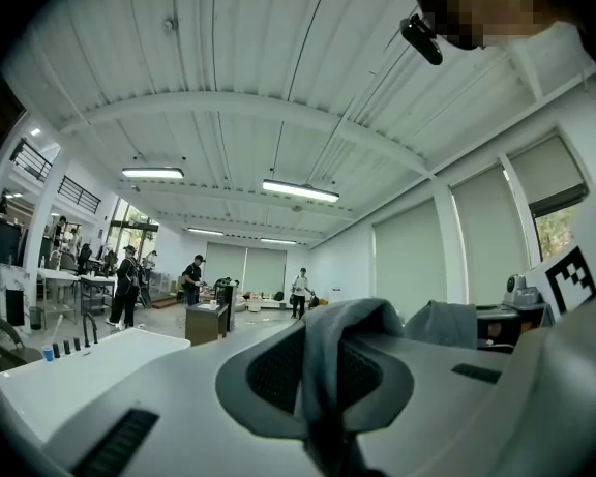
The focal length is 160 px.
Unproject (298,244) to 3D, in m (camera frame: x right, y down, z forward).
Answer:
(0.017, 0.229, 5.720)

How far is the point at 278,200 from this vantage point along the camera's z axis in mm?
3135

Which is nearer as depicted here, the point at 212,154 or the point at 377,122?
the point at 377,122

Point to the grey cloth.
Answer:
[333, 333]

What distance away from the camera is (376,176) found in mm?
2251

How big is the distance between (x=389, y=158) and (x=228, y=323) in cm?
427.1

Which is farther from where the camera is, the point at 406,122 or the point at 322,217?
the point at 322,217

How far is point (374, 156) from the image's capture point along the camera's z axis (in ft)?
6.121

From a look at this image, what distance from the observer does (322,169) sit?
89.28 inches

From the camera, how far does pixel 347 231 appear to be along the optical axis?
4.108m

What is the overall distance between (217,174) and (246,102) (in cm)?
160.5

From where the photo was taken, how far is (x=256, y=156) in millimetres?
2091

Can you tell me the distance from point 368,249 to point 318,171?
196.0 centimetres

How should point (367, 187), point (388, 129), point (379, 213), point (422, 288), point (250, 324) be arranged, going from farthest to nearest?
point (250, 324)
point (379, 213)
point (367, 187)
point (422, 288)
point (388, 129)

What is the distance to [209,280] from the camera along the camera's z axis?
488.3 centimetres

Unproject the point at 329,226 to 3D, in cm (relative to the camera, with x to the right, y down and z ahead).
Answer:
(92.9, -36.9, 454.2)

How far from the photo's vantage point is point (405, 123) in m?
1.285

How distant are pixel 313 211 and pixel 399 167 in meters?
1.841
